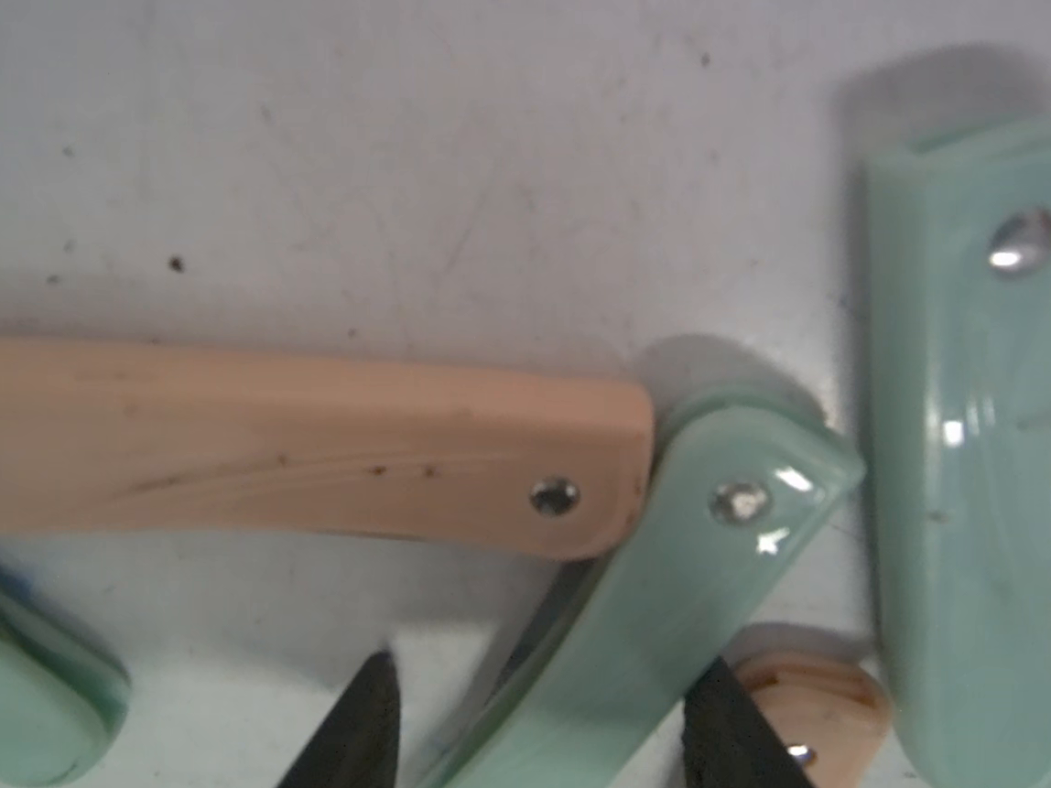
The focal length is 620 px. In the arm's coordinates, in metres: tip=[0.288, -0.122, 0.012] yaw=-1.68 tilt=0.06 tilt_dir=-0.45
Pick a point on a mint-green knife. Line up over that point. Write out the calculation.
Mint-green knife: at (991, 208)
Spot straight below the gripper: (516, 675)
Error right in the image ≈ 0.045 m
Error up in the image ≈ 0.070 m
Image right, in the arm's axes = (cos(yaw), sin(yaw)) = (cos(-1.68), sin(-1.68)) = (-0.109, -0.994)
Image up, in the arm's axes = (-sin(yaw), cos(yaw)) = (0.994, -0.109)
Move = error right × image right + error up × image up = 0.045 × (-0.109, -0.994) + 0.070 × (0.994, -0.109) = (0.065, -0.052) m
New position = tip + move = (0.288, -0.122) + (0.065, -0.052) = (0.353, -0.174) m
Distance to move = √(0.065² + (-0.052)²) = 0.083 m
Lined up to begin with (within 0.02 m)? 0.083 ≥ 0.02, so no
